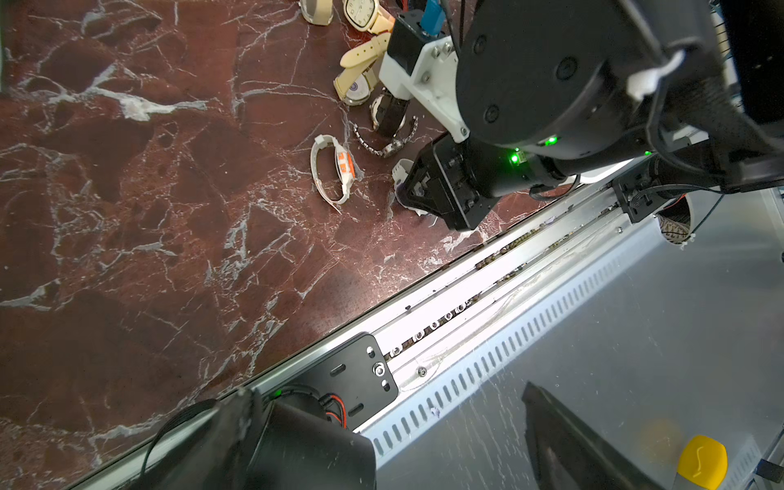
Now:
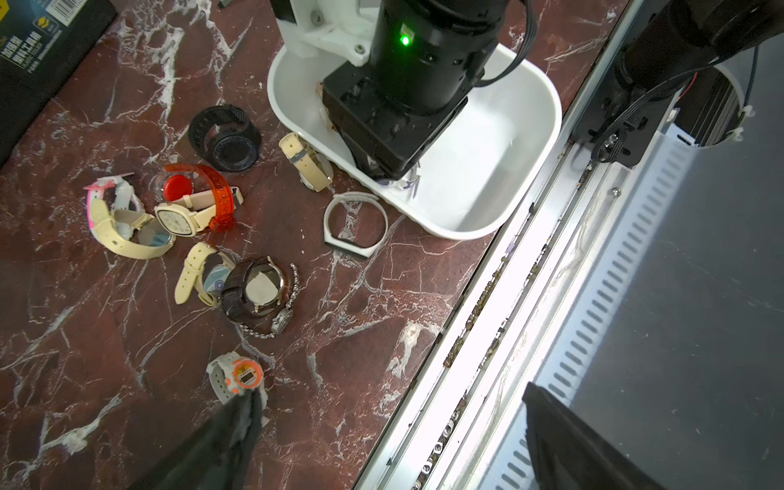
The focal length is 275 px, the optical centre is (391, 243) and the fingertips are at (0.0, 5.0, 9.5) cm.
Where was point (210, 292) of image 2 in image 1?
[346, 88]
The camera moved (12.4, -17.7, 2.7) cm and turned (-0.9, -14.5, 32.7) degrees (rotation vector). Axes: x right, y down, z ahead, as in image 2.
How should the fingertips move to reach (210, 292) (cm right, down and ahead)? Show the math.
In image 1: (346, 88)
Lens distortion: small
Without the rotation = (346, 88) rotated by (0.9, 14.5, -32.7) degrees = (337, 118)
Disparity in y = 118 - 292 = -174 px
Pixels from centre = 118 - 243 = -125 px
Depth = (focal length * move down - pixels from centre * move ahead) / disparity = (275 * (-17.7) - (-125) * 2.7) / (-174) = (-4867.5 - (-337.5)) / (-174) = -4530 / (-174) = 26.0 cm
Right of the camera ~ -17.2 cm
Down from the camera ~ 4.3 cm
From the fingertips = (right, down, depth) - fingertips = (-17.2, 4.3, 26.0) - (0.0, 5.0, 9.5) = (-17.2, -0.7, 16.5) cm
Is that point where the fingertips would close? no
